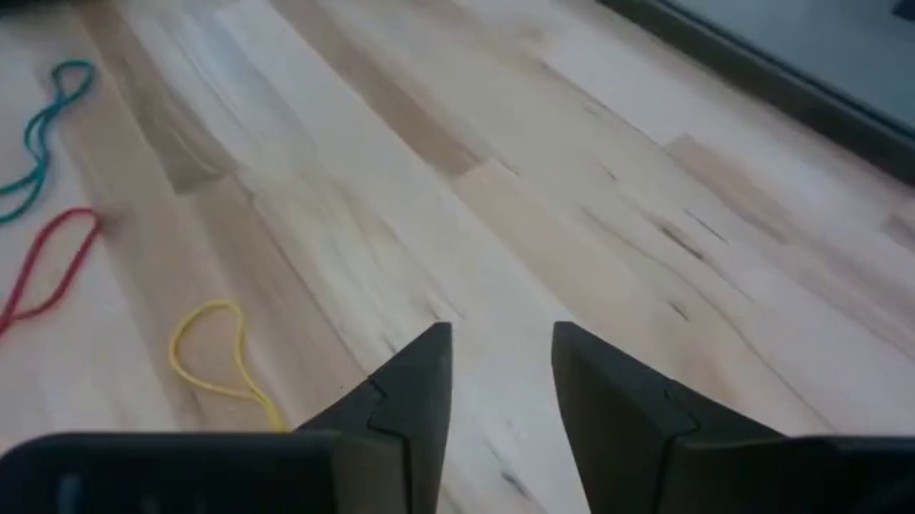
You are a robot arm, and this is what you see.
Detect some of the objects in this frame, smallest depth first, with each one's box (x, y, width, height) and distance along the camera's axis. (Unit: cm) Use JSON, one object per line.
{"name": "yellow string", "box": [169, 300, 120, 131], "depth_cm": 20.8}
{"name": "teal string", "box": [0, 60, 96, 166], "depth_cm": 29.9}

